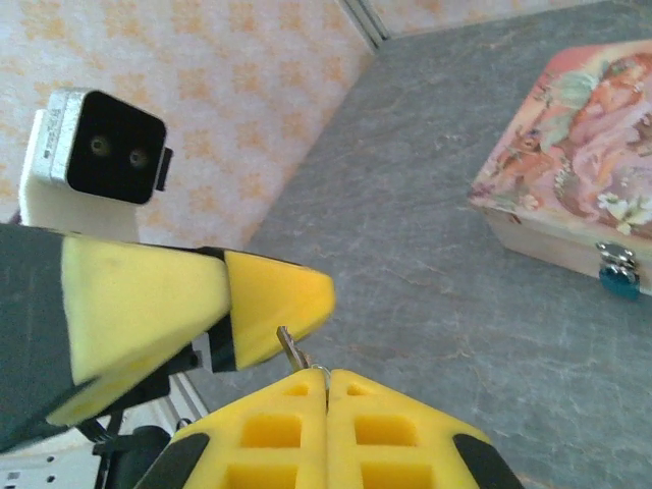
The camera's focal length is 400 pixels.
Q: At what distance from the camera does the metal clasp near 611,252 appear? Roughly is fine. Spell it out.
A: Twenty-seven centimetres.
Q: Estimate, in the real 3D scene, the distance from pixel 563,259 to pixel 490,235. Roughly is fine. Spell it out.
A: Nine centimetres.
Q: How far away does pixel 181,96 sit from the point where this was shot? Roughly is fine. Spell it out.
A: Sixty-three centimetres.
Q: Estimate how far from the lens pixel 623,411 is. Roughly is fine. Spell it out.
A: Twenty-eight centimetres.
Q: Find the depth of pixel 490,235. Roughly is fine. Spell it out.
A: Forty-two centimetres.
